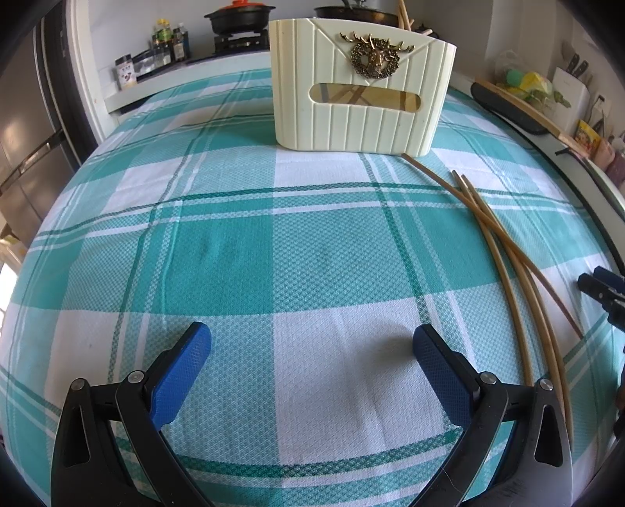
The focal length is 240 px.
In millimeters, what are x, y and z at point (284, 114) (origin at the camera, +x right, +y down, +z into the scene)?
(-23, -125, 183)

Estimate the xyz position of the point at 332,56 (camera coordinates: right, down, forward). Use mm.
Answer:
(16, -152, 134)

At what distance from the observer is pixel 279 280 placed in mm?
129

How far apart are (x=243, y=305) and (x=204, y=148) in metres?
0.19

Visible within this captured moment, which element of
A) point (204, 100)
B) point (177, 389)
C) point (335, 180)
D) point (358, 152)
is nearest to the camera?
point (177, 389)

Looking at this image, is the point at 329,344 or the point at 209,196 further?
the point at 209,196

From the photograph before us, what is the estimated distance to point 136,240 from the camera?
0.14m

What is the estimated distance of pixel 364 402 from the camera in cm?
9.2

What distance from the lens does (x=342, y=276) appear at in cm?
13.1

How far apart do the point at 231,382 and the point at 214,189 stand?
14.2cm

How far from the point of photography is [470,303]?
11.9 cm

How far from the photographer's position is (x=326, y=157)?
202 mm

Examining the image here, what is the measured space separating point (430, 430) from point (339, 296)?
8.5 centimetres

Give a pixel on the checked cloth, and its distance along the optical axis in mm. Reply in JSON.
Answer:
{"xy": [242, 250], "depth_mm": 141}

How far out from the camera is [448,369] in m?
0.07

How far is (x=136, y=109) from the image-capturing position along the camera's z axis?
1.278 ft

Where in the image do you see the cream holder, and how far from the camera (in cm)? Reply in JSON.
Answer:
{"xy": [361, 90], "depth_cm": 15.8}

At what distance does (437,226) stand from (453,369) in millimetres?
115

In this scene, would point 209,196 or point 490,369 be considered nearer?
point 490,369
